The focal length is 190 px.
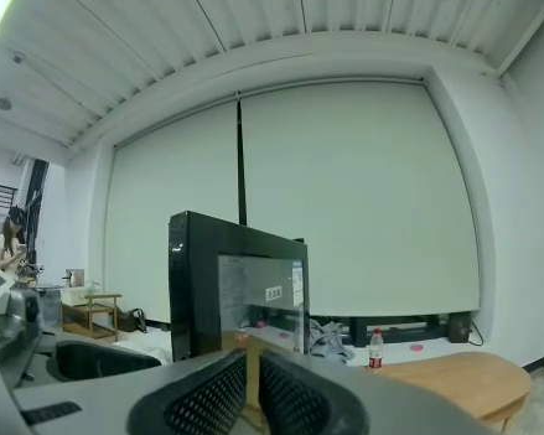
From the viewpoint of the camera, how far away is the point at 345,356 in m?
0.890

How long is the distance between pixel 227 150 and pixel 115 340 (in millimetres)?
1959

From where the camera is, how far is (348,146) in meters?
1.344

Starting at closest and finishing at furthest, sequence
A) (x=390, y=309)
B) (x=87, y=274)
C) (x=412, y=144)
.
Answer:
(x=390, y=309) → (x=412, y=144) → (x=87, y=274)

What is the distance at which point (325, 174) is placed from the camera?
52.68 inches

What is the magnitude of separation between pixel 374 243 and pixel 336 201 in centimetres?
37.9

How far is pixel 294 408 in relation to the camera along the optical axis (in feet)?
0.192

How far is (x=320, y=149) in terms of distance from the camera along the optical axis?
1387 mm

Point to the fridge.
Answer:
(228, 289)

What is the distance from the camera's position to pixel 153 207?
5.239ft

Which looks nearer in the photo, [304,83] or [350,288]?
[350,288]

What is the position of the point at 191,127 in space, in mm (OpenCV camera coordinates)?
(-750, -898, 1678)

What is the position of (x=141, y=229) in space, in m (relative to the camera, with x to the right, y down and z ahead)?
(-1.262, 0.081, 1.583)

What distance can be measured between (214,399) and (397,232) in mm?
1382

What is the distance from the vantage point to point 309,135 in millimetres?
1431

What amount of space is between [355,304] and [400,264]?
40.1 centimetres

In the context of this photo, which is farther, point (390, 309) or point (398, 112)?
point (398, 112)

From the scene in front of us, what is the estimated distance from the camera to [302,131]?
1447 millimetres
